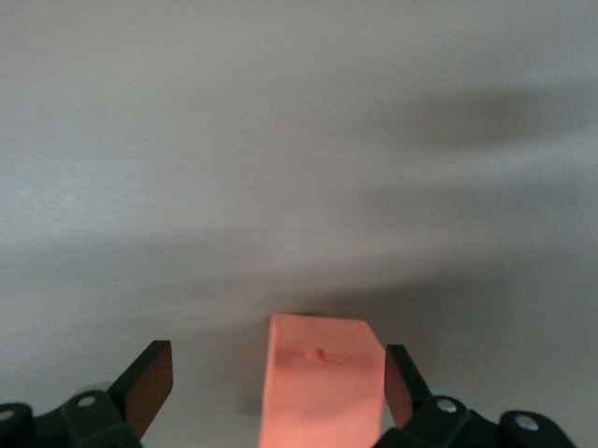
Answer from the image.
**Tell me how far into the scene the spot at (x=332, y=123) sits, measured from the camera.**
Roughly 22.4 centimeters from the viewpoint.

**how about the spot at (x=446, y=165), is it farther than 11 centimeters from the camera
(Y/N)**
Y

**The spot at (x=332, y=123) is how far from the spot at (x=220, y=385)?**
~18.4 centimeters

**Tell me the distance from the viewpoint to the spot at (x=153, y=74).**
Around 21.8 centimeters.

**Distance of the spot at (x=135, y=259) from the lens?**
Roughly 22.8 centimeters.

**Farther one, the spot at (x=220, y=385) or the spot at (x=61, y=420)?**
The spot at (x=220, y=385).

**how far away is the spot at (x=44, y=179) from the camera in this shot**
Estimated at 22.2 centimeters.

